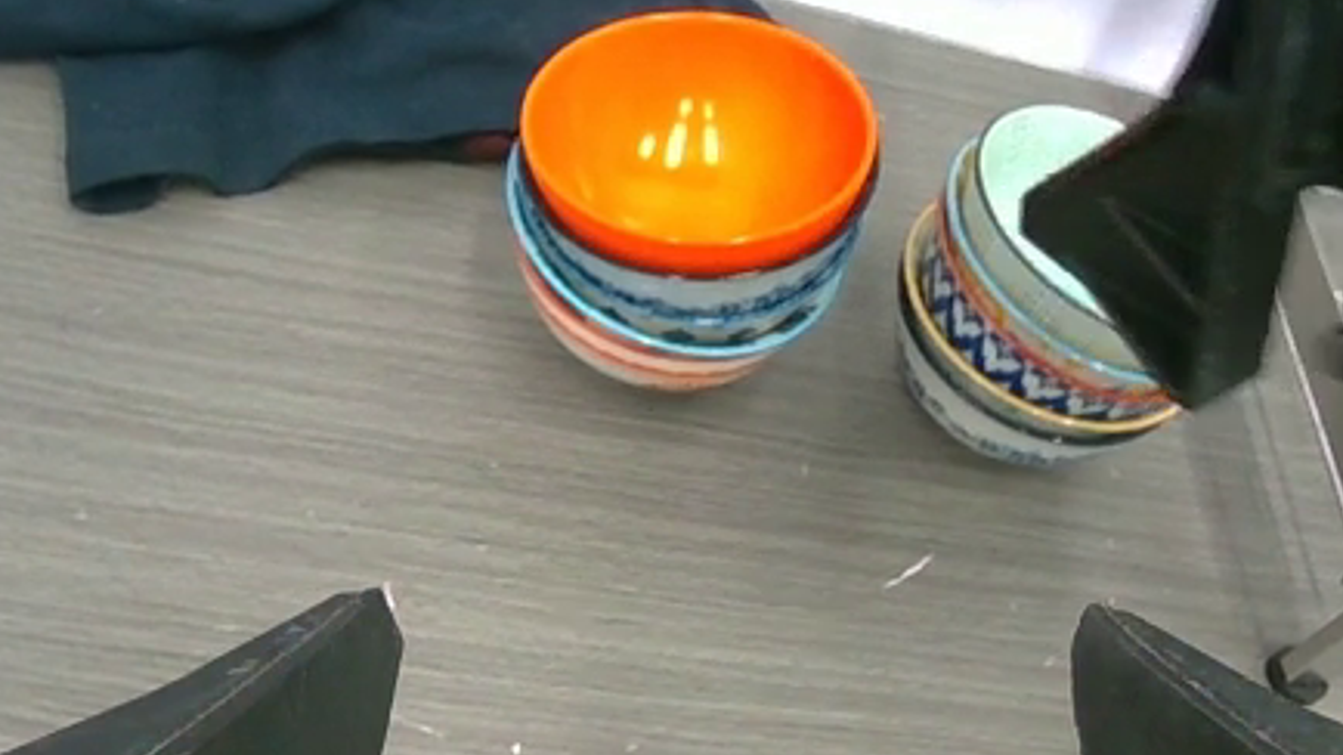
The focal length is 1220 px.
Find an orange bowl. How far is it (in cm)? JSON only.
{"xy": [703, 143], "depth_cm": 41.1}
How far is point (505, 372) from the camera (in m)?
0.458
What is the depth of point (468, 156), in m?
0.510
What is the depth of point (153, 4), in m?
0.467
